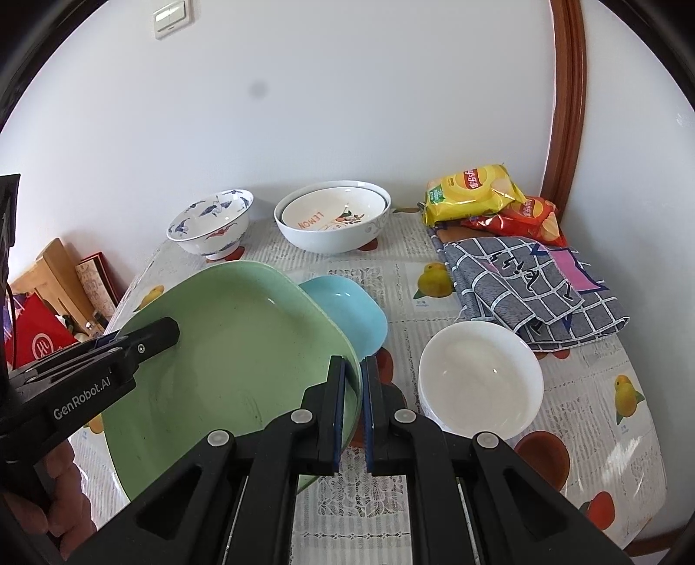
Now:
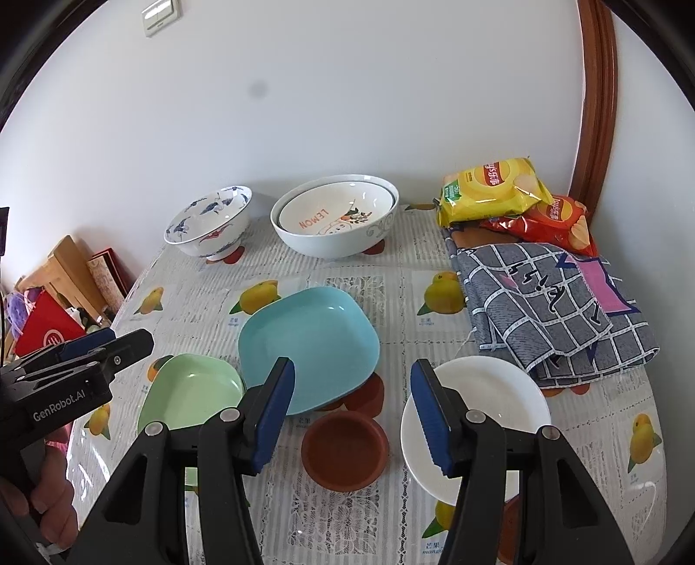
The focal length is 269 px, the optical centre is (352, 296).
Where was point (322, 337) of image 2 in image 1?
[332, 320]
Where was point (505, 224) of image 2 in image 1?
[483, 222]
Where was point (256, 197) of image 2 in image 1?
[255, 201]
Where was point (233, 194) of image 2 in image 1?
[232, 197]
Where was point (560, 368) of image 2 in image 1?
[541, 335]
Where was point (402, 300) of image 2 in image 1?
[398, 288]
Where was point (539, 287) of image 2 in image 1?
[517, 271]
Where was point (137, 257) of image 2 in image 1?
[127, 262]
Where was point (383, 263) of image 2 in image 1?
[378, 257]
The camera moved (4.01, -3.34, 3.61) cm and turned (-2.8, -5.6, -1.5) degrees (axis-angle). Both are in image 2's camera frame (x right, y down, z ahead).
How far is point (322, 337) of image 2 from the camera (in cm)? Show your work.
Match in image 1: (332, 320)
Lens distortion: small
With the camera's turn undone = (332, 320) rotated by (2.8, 5.6, 1.5) degrees = (358, 307)
Disparity in x = 358 - 322 = 36 px
Pixels from centre = 358 - 352 = 6 px
Depth = (focal length * move right - pixels from centre * move ahead) / disparity = (269 * 4.01 - 6 * 3.61) / 36 = (1078.69 - 21.66) / 36 = 1057.03 / 36 = 29.4 cm
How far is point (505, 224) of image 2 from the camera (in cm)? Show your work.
Match in image 1: (483, 222)
Lens distortion: too large to triangulate
Estimated depth ≈ 36.5 cm
